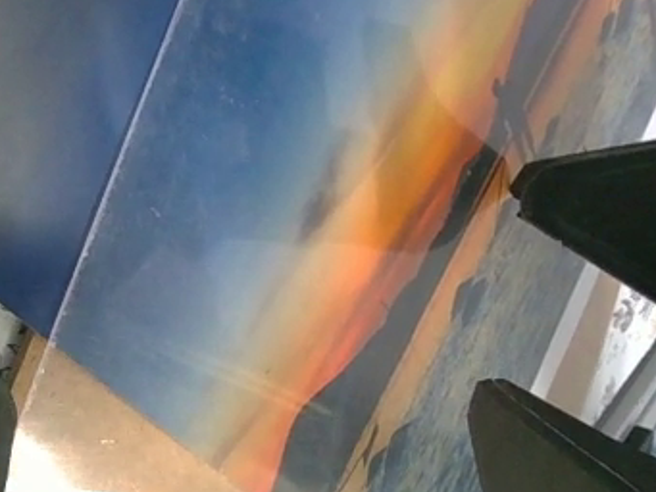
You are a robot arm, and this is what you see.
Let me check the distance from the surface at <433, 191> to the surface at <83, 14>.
roughly 13.5 cm
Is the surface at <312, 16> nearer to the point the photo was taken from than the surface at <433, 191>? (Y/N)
Y
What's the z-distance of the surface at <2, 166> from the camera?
roughly 13.6 cm
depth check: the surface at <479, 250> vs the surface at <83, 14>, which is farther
the surface at <479, 250>
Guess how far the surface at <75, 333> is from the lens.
roughly 15.5 cm
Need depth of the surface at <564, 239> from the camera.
roughly 20.5 cm
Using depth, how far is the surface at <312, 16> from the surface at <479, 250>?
roughly 12.0 cm
